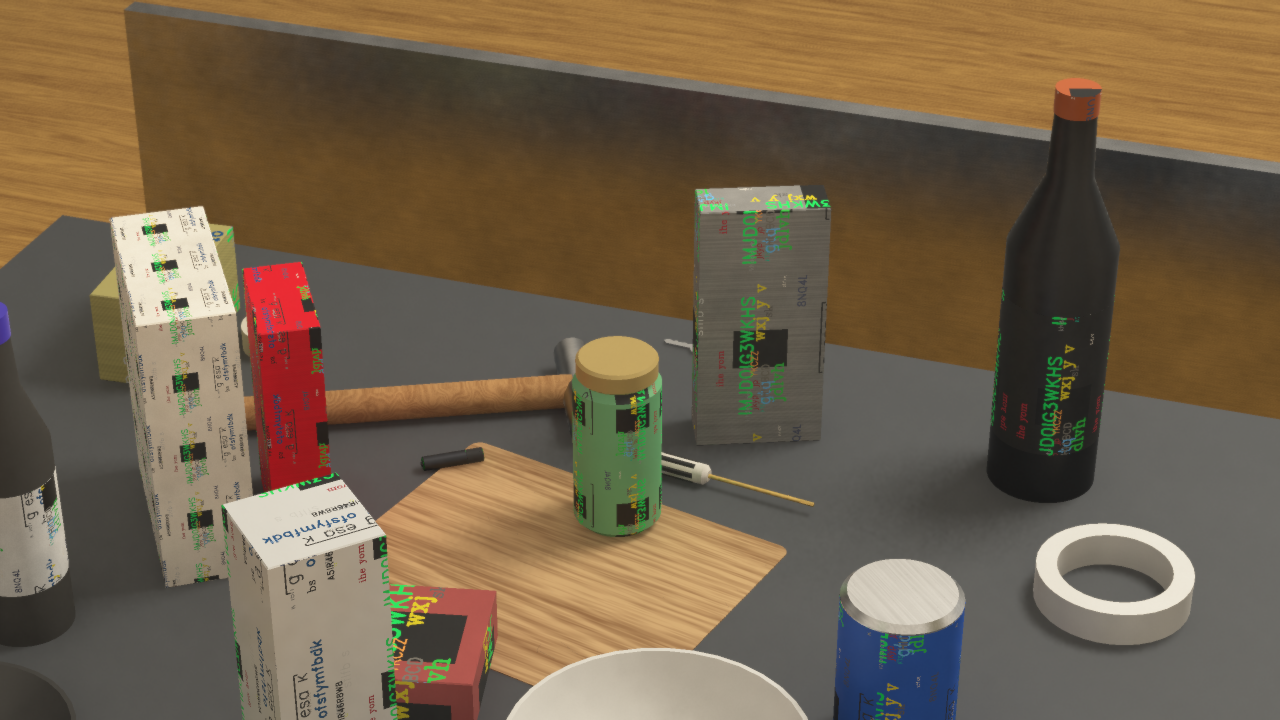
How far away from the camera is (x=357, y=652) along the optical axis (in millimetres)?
1421

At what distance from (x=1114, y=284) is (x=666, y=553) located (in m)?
0.353

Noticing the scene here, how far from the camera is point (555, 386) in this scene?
1.848 m

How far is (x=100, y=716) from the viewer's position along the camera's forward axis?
1.554m

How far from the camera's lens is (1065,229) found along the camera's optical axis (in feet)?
5.444

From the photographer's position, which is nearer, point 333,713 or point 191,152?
point 333,713

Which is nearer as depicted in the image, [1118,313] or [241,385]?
[241,385]

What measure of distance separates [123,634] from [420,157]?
2.185 ft

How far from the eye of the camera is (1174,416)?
6.091ft

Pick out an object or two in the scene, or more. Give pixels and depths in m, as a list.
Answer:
- battery (452, 459): 1.789 m
- bottle (1055, 317): 1.682 m

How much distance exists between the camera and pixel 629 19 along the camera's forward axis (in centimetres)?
422.3

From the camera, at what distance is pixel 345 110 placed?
217.3 centimetres

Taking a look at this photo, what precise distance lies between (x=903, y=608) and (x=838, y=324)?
675 mm

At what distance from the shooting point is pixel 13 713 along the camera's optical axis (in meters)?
1.542

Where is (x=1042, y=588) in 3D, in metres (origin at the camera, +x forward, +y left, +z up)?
(1.640, -0.263, -0.149)

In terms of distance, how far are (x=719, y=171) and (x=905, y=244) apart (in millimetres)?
166

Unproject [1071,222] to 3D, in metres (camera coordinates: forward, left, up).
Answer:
(1.658, -0.285, 0.091)

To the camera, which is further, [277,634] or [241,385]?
[241,385]
